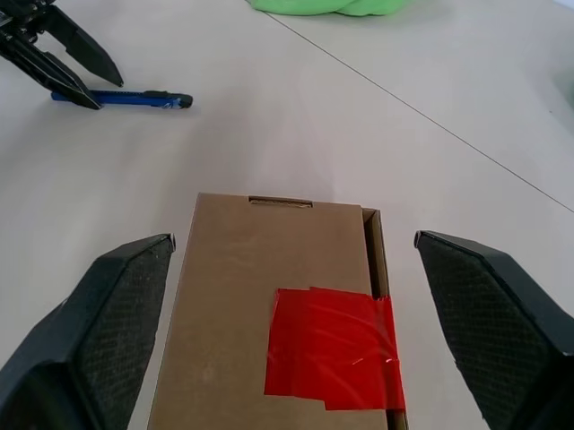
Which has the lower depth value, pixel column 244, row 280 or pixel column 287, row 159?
Should be pixel column 244, row 280.
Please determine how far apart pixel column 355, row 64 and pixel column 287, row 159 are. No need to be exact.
Just about 164mm.
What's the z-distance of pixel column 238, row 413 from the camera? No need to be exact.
Roughly 124mm.
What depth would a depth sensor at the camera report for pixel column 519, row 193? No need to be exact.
Depth: 290mm.
